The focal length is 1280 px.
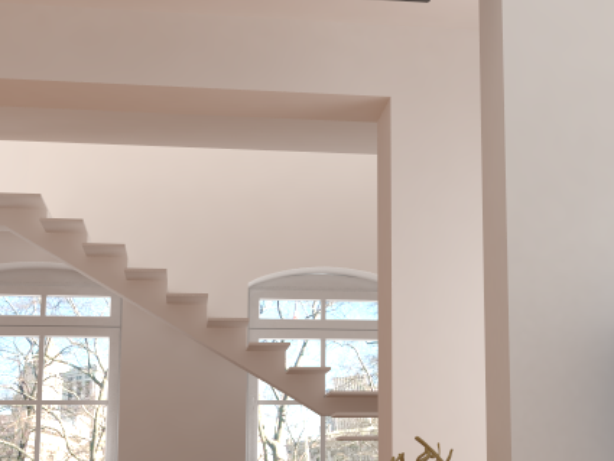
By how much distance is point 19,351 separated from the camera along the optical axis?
12.4 metres

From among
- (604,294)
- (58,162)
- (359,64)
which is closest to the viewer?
(604,294)

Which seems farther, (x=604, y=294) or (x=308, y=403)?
(x=308, y=403)

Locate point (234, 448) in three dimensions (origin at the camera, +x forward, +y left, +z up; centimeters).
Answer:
(1031, 57, -174)

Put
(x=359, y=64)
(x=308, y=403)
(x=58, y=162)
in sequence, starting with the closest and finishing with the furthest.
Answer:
(x=359, y=64) < (x=308, y=403) < (x=58, y=162)

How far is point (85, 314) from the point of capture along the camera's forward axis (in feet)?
41.0

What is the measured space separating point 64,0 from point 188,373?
4367mm

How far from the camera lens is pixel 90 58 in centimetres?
673

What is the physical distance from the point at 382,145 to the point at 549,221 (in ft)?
9.64

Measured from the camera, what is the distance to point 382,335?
22.7 feet

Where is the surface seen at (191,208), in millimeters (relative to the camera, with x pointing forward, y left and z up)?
(10653, 935, 175)

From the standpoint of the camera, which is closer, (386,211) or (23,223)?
(386,211)

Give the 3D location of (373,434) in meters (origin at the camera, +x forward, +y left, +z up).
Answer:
(12.52, -0.65, -2.00)

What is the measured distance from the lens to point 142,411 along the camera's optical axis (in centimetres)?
1030

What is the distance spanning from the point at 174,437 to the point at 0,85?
425 cm

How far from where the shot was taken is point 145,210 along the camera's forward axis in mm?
10614

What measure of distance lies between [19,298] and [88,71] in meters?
6.15

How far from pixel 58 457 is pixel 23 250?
2624mm

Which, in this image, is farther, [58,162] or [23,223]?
[58,162]

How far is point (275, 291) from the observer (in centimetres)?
1091

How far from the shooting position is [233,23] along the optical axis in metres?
6.84

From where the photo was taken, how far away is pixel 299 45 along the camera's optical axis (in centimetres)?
685

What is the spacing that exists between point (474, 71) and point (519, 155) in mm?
2721
